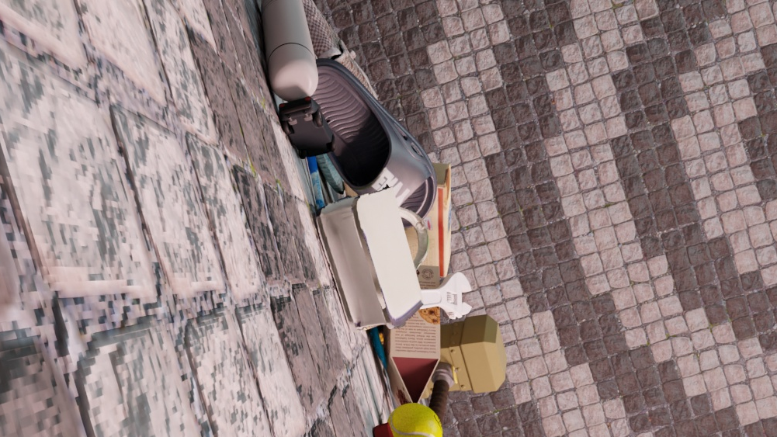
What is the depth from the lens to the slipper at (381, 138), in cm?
93.4
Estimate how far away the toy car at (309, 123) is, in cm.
76.4
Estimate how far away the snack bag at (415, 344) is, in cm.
102.8
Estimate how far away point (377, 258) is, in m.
0.792
